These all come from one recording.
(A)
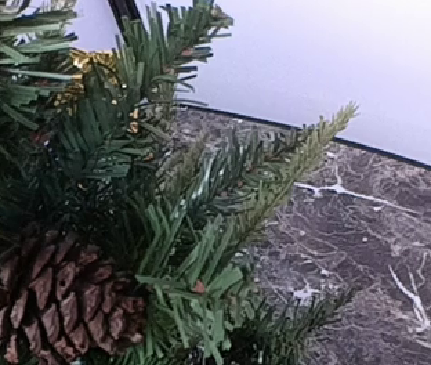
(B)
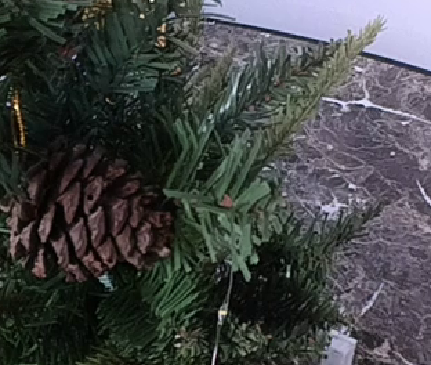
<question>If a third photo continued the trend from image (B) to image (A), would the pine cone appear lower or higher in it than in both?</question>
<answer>lower</answer>
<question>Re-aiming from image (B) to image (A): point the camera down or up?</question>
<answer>up</answer>
